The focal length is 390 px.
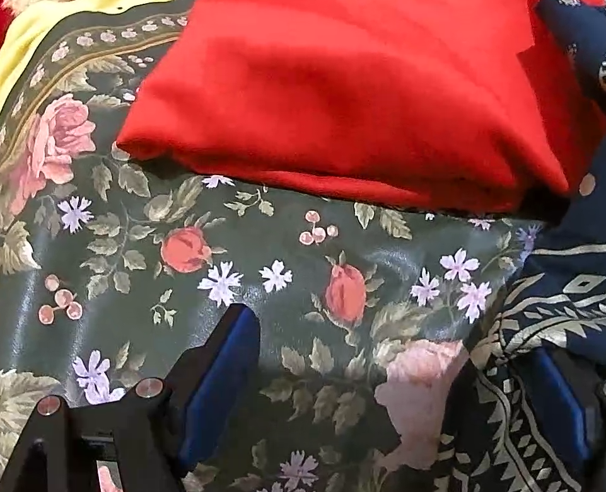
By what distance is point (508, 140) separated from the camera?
0.118m

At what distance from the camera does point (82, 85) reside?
0.511 ft

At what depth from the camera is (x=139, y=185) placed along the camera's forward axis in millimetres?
156

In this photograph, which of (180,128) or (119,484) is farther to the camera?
(180,128)

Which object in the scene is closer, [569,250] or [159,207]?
[569,250]

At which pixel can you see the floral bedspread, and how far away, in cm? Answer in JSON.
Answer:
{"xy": [267, 283], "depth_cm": 13.4}

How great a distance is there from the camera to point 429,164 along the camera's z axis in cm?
13.4

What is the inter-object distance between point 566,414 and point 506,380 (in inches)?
1.28

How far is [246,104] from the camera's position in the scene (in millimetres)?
139

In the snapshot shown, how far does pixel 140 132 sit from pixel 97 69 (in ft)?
0.209

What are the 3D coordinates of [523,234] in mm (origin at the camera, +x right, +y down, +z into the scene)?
(91, -4, 143)

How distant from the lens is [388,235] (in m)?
0.150

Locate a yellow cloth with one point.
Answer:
[8,56]

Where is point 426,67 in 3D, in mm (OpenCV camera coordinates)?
(42, -63, 120)

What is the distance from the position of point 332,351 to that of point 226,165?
8.3cm

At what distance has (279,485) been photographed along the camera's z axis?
0.346 feet

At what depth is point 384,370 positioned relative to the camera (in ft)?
0.413

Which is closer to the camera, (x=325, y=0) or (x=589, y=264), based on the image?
(x=589, y=264)
